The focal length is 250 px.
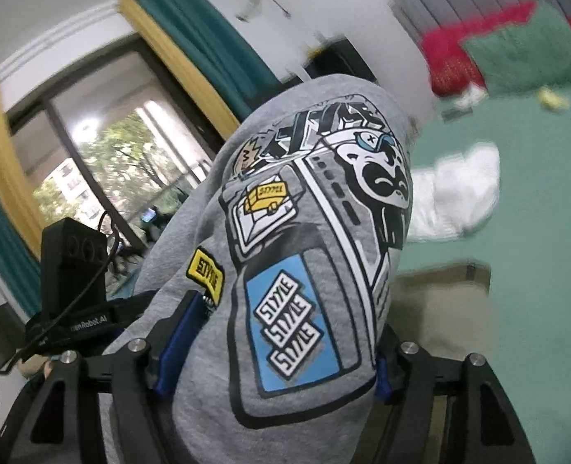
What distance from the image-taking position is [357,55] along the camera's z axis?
154.8 cm

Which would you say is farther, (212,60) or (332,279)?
(212,60)

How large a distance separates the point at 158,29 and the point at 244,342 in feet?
7.758

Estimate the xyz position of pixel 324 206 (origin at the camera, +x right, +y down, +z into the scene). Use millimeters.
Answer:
(15, -9, 95)

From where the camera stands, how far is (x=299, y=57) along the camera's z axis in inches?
81.30

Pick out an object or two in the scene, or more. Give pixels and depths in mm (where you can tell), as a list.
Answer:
- white garment [463,195]: 394 mm
- sweatshirt [302,248]: 87 mm
- khaki garment [438,306]
- green bed [548,273]

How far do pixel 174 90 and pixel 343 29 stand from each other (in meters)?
1.488

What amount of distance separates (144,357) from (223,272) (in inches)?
1.88

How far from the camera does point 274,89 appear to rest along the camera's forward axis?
1749 mm

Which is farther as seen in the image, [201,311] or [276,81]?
[276,81]

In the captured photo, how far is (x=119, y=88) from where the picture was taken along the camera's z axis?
1.513 metres

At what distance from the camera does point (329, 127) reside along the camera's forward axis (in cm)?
11.9

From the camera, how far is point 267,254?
92 mm

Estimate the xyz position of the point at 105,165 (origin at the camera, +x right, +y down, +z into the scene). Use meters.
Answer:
(-1.317, -0.492, 1.492)

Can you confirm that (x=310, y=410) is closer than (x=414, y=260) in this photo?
Yes

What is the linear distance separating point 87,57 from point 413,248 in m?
2.359

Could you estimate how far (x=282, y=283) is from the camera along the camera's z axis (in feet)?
0.271

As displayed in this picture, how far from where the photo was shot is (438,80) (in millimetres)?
995
